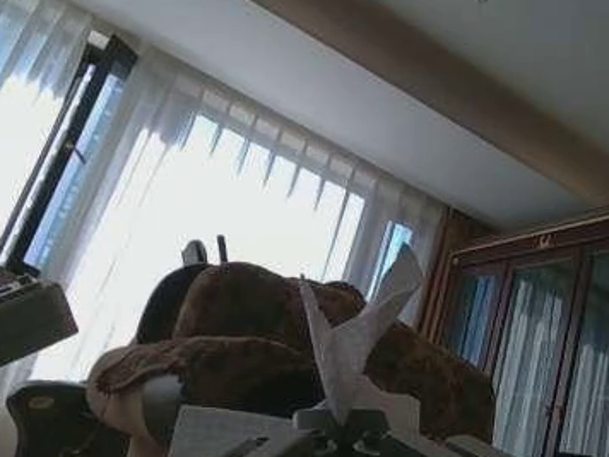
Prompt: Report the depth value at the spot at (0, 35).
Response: 349.1 cm

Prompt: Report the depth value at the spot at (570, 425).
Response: 297.2 cm

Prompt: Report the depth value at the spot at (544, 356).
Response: 328.4 cm

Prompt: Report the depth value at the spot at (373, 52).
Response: 325.8 cm

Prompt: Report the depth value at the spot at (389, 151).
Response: 398.0 cm

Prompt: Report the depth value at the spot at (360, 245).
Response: 423.3 cm

